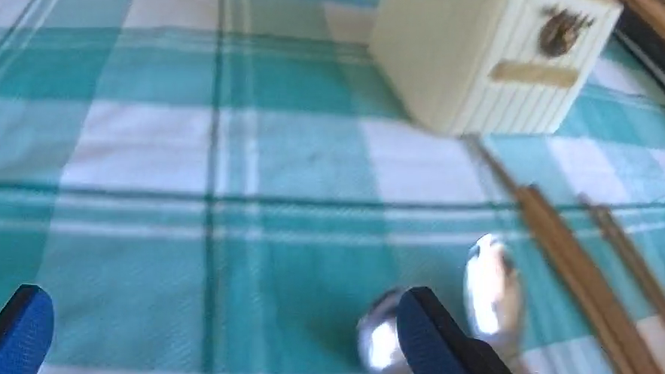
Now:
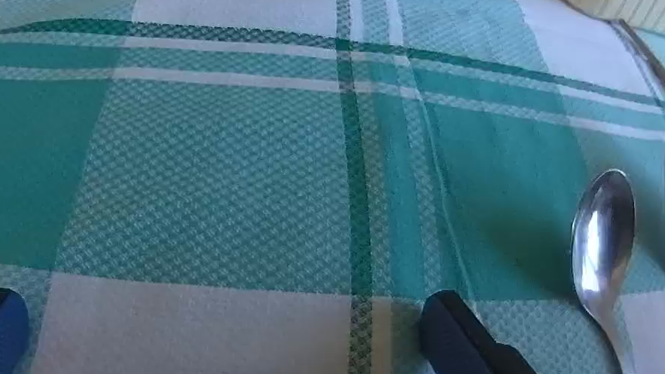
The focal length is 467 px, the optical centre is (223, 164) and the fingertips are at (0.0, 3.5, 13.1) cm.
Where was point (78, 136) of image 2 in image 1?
[30, 271]
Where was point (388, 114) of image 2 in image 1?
[235, 253]
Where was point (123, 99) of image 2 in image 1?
[58, 245]
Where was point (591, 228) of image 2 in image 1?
[378, 329]
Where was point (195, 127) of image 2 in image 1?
[104, 266]
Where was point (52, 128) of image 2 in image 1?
[10, 264]
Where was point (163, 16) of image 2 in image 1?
[81, 181]
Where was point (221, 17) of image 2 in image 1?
[123, 181]
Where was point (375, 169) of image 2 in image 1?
[222, 293]
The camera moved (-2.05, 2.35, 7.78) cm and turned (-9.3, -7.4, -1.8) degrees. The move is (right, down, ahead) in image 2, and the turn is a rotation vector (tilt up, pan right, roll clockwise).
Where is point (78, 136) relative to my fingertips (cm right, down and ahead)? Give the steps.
Same point in image 1: (30, 271)
Lens distortion: too large to triangulate
Estimated depth ≈ 14.2 cm
Right of the camera ≈ -4.6 cm
Down from the camera ≈ -0.9 cm
From the fingertips = (right, down, depth) - fingertips = (-4.6, -0.9, 14.2) - (0.0, 3.5, 13.1) = (-4.6, -4.4, 1.1) cm
Is that point where the fingertips would close? no
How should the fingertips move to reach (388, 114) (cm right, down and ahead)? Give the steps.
Same point in image 1: (235, 253)
Lens distortion: too large to triangulate
Estimated depth ≈ 14.8 cm
Right of the camera ≈ 5.5 cm
Down from the camera ≈ -1.7 cm
From the fingertips = (right, down, depth) - fingertips = (5.5, -1.7, 14.8) - (0.0, 3.5, 13.1) = (5.5, -5.2, 1.7) cm
Is that point where the fingertips would close? no
